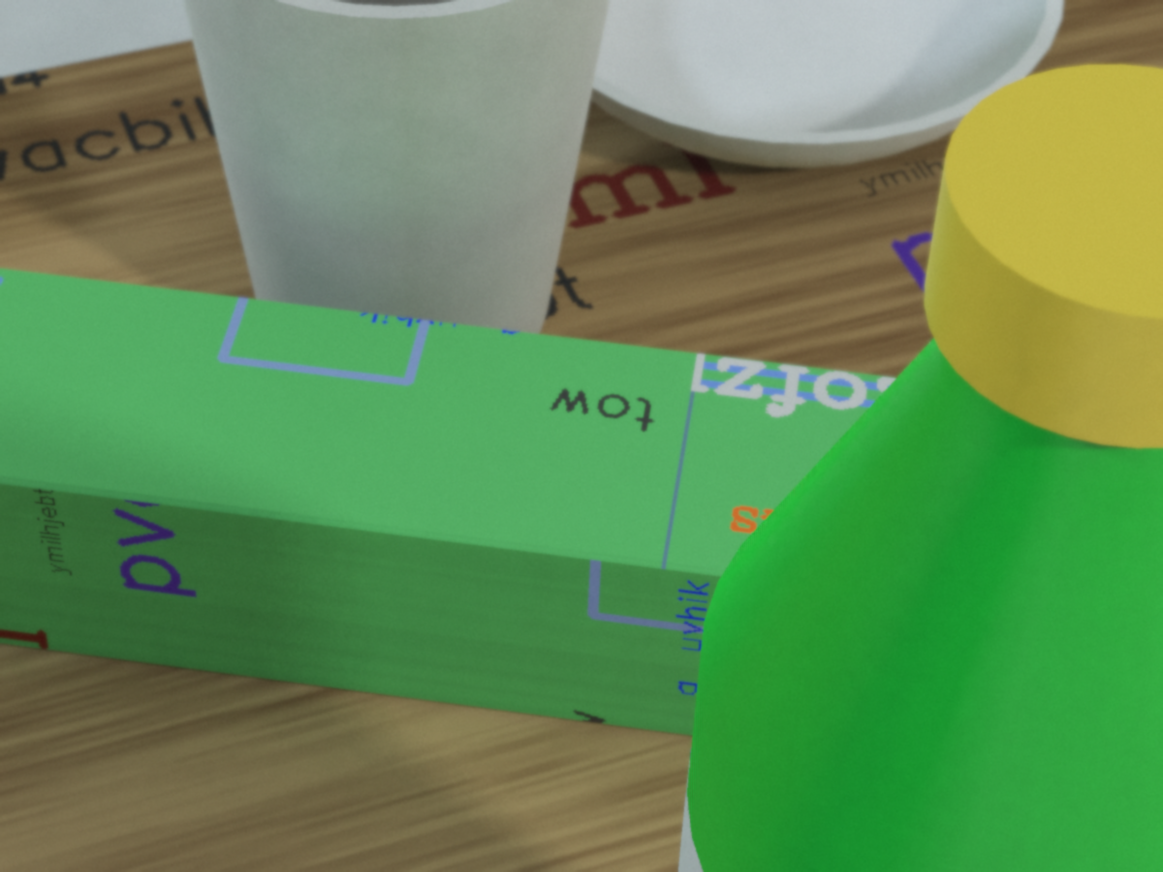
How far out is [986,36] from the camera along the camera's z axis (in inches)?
20.27

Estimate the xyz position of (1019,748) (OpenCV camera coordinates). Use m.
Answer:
(0.035, 0.025, 0.216)

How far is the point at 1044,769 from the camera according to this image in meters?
0.216

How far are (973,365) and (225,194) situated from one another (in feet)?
1.002

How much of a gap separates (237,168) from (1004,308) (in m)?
0.250

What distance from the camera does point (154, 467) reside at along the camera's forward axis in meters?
0.389

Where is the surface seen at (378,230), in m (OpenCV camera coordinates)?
(-0.032, -0.032, 0.422)

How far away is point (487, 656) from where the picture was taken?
0.399 m

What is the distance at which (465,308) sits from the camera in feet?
1.446

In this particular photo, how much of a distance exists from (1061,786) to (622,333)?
258mm

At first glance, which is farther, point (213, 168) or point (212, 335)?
point (213, 168)

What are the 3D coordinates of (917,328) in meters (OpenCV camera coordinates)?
(0.059, -0.019, 0.472)

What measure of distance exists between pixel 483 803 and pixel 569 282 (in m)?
0.116

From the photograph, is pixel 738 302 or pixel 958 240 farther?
pixel 738 302

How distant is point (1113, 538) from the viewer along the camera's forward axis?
0.209 meters

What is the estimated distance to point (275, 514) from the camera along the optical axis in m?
0.384

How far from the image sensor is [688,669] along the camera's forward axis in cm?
39.4

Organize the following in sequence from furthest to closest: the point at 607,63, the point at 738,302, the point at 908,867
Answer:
1. the point at 607,63
2. the point at 738,302
3. the point at 908,867

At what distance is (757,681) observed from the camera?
23.2 cm

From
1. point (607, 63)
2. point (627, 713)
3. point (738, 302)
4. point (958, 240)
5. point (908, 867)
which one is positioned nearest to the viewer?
point (958, 240)

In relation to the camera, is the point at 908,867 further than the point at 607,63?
No

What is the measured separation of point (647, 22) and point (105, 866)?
21.6 centimetres
